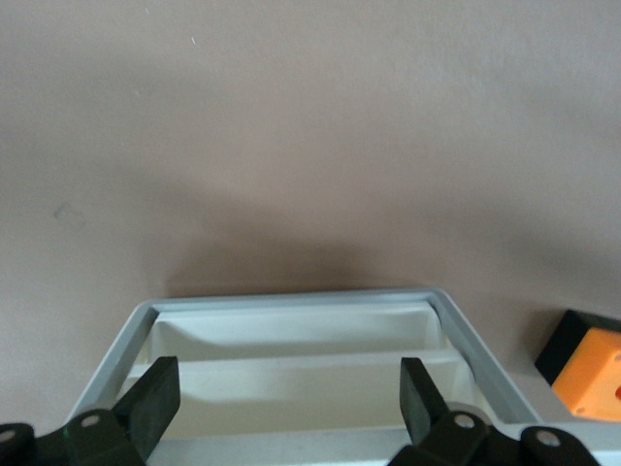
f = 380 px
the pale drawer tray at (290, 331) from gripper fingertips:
19 cm.
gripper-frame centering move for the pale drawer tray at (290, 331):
1 cm to the left, then 4 cm down.
